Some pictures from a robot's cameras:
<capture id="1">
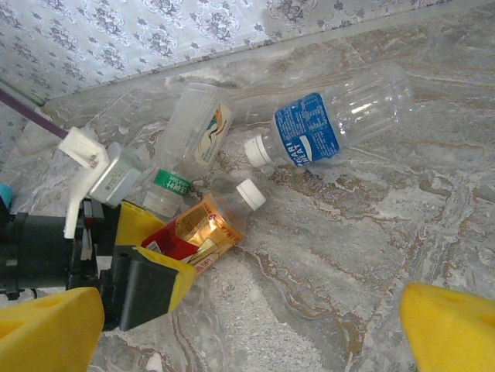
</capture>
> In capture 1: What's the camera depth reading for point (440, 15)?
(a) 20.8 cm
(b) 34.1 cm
(b) 34.1 cm
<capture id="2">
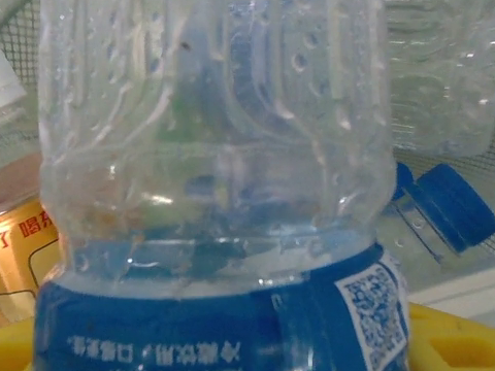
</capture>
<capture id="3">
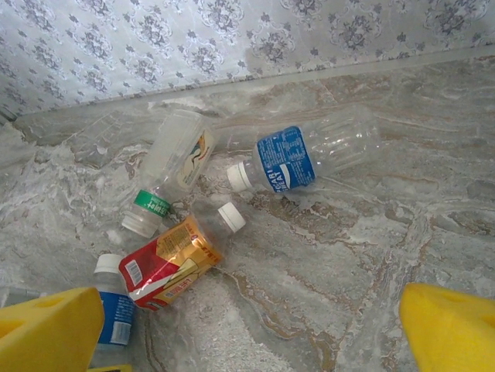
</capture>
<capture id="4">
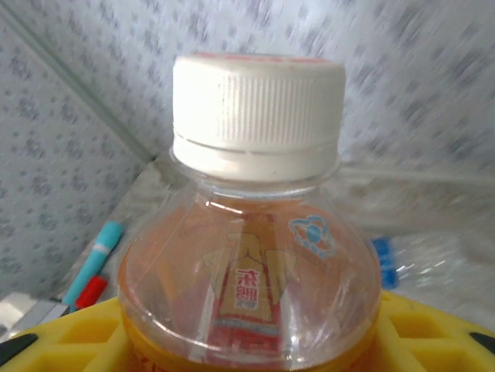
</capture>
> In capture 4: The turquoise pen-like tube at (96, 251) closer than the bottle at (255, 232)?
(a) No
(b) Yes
(a) No
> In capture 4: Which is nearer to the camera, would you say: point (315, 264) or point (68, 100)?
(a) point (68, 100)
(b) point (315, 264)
(b) point (315, 264)
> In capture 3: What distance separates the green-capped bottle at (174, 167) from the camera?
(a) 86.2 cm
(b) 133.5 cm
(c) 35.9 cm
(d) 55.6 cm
(c) 35.9 cm
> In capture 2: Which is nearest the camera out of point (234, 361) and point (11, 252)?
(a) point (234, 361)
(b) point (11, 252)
(a) point (234, 361)
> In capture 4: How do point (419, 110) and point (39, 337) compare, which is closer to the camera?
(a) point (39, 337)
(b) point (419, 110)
(a) point (39, 337)
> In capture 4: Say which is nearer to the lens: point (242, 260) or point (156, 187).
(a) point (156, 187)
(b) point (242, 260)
(b) point (242, 260)
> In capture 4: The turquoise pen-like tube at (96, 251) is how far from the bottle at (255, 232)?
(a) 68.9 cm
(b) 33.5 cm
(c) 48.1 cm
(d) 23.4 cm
(a) 68.9 cm
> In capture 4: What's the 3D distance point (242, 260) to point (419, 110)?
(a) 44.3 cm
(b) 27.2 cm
(a) 44.3 cm
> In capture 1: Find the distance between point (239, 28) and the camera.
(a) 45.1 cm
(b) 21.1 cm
(a) 45.1 cm
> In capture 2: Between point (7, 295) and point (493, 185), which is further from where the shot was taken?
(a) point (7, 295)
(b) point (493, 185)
(b) point (493, 185)
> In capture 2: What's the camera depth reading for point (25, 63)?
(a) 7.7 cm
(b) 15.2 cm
(b) 15.2 cm
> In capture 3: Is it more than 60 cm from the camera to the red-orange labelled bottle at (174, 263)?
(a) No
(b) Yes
(a) No
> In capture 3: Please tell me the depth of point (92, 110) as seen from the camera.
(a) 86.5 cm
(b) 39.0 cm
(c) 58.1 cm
(c) 58.1 cm
